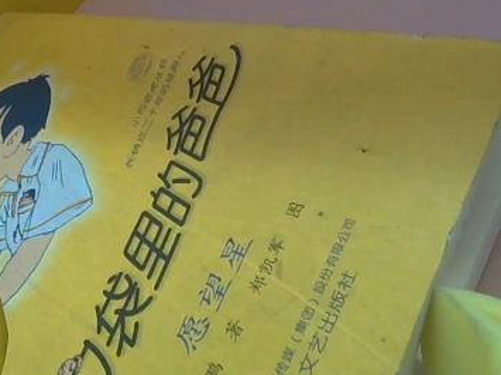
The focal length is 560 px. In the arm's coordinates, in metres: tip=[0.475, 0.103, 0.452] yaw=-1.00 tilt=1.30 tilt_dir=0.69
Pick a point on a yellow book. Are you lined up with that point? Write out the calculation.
Yellow book: pixel (222, 205)
Going straight down, the gripper lands at: (242, 350)
Gap right in the picture ≈ -0.002 m
Gap up in the picture ≈ 0.031 m
Picture right, in the arm's axes = (cos(yaw), sin(yaw)) = (cos(-1.00), sin(-1.00)) = (0.540, -0.841)
Picture up, in the arm's axes = (-sin(yaw), cos(yaw)) = (0.841, 0.540)
Move = gap right * picture right + gap up * picture up = -0.002 * (0.540, -0.841) + 0.031 * (0.841, 0.540) = (0.025, 0.018) m
Target = tip + move = (0.475, 0.103) + (0.025, 0.018) = (0.500, 0.121) m
Length of the move = sqrt(0.025^2 + 0.018^2) = 0.031 m
Lined up (within 0.02 m)? 0.031 >= 0.02, so no
